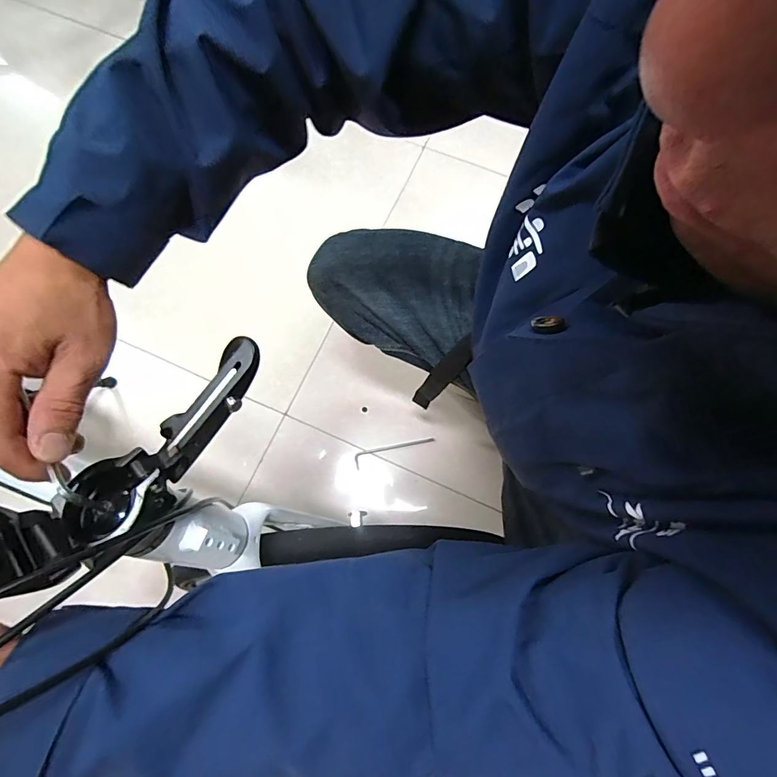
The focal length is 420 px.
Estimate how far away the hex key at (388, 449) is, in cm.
89.2
